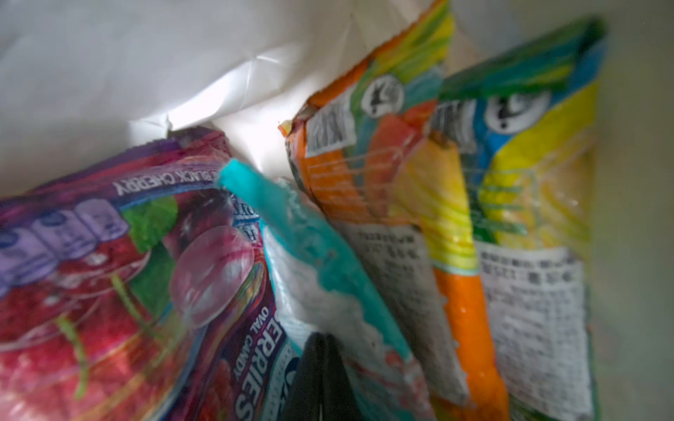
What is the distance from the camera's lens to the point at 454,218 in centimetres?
6.3

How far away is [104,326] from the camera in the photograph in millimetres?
63

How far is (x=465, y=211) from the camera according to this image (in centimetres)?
6.2

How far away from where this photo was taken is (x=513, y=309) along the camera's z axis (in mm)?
69

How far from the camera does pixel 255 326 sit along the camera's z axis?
0.111 metres

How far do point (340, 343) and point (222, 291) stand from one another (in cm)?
5.2

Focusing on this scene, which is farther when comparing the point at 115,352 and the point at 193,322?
the point at 193,322

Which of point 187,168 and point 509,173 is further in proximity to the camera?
point 187,168

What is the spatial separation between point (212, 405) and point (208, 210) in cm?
6.8

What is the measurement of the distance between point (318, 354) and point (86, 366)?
0.061 m

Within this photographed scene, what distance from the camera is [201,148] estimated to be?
115 mm

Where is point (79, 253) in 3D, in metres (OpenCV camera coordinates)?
(-0.066, 0.011, 0.064)

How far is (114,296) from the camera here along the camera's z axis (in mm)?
66

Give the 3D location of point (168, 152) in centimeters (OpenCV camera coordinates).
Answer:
(-6.7, -2.4, 10.3)

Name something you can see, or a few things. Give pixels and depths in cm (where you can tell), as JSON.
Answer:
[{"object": "teal packet", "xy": [317, 262]}, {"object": "orange packet", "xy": [383, 174]}, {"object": "yellow-green packet", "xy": [528, 182], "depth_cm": 5.5}, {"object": "purple berry candy packet", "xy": [109, 273], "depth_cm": 6.7}]

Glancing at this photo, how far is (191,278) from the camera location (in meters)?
0.089

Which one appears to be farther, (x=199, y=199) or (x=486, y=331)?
(x=199, y=199)
